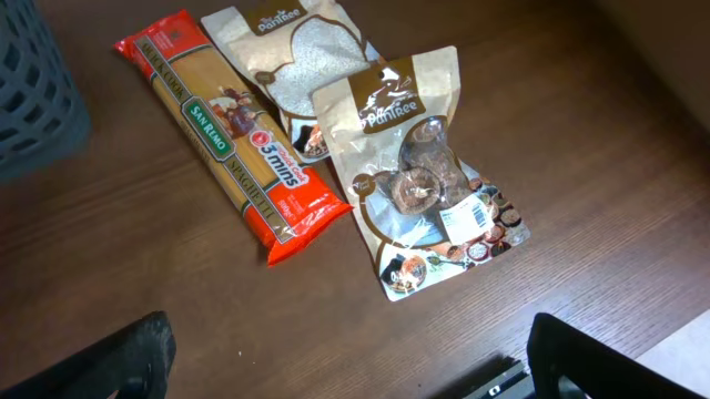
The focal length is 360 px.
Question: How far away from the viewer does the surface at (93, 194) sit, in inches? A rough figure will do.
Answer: 15 inches

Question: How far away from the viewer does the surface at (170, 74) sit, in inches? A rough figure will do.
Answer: 15 inches

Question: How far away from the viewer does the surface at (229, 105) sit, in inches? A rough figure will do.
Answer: 15 inches

